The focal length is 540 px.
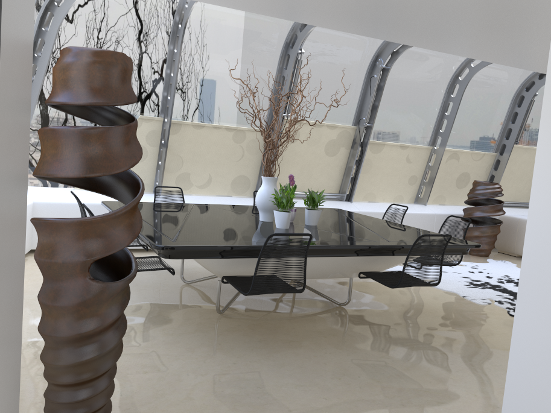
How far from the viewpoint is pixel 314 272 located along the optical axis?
4744 mm

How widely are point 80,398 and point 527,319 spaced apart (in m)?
2.03

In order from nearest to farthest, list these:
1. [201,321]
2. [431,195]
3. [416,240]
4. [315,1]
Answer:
[416,240] → [201,321] → [315,1] → [431,195]

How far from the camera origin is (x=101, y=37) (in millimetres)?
6347

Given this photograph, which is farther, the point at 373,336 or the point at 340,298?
the point at 340,298

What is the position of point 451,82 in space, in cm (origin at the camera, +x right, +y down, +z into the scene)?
(285, -201, 866)

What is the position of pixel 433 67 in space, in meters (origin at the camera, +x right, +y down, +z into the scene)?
(2.47, -2.18, 8.36)

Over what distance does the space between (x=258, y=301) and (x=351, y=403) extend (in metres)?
2.07

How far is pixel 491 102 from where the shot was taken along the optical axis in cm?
925

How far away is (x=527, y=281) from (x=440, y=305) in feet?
10.8

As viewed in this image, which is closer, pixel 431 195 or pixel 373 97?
pixel 373 97

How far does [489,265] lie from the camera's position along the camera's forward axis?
26.3 ft

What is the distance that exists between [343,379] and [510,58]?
210 inches

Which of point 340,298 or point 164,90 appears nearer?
point 340,298

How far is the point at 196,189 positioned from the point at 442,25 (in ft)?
12.7

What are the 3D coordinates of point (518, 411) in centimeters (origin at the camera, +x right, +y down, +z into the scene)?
(109, 92, 240)

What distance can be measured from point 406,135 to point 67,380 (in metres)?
7.36

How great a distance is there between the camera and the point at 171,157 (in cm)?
725

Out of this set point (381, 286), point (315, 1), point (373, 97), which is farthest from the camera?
point (373, 97)

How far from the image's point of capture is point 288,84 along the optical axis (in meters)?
7.23

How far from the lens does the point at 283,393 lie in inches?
128

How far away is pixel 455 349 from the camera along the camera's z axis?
427 cm

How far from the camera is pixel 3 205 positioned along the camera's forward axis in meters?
1.58
